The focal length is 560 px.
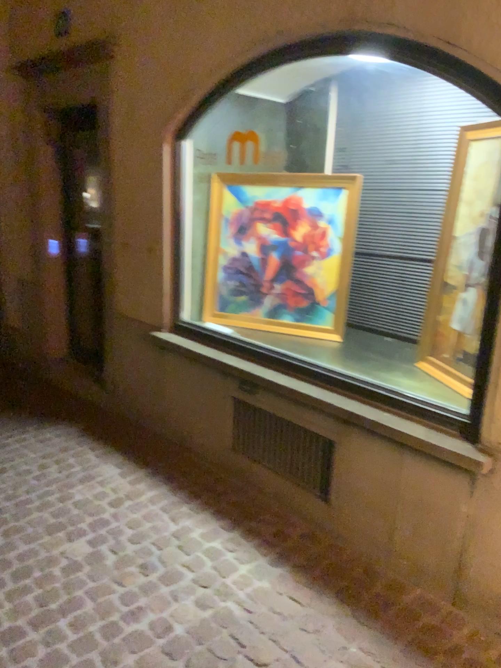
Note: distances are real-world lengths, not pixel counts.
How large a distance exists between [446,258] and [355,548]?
1.34 meters

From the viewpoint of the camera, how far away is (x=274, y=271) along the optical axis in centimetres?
332

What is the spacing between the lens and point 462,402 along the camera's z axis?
7.58 ft

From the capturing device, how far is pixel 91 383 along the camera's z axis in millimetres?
4309

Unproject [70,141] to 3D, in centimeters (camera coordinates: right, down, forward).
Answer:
(-138, -143, 431)

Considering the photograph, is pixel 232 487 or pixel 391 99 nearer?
pixel 232 487

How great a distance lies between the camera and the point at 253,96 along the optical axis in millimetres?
3363

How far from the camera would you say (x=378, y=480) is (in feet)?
7.58

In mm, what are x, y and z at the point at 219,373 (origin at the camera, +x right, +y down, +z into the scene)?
(-162, 249, 2998)

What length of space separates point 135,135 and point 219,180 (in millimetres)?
726

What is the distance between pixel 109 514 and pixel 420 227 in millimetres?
2199

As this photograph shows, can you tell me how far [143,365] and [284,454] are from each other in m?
1.23

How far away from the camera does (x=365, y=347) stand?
3.05m

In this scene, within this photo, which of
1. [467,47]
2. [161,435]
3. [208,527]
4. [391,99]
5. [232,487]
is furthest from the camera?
[161,435]

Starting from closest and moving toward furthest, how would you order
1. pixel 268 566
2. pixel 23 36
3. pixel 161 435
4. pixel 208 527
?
1. pixel 268 566
2. pixel 208 527
3. pixel 161 435
4. pixel 23 36

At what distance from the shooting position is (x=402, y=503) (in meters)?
2.23

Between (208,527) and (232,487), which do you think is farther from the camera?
(232,487)

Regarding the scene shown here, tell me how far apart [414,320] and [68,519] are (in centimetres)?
209

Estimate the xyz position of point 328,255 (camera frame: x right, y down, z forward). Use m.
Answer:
(0.45, -0.40, 3.14)

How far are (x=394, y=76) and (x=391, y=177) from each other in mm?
543

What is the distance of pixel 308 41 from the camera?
7.53 ft

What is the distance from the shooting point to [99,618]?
80.5 inches

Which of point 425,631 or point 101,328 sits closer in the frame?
point 425,631
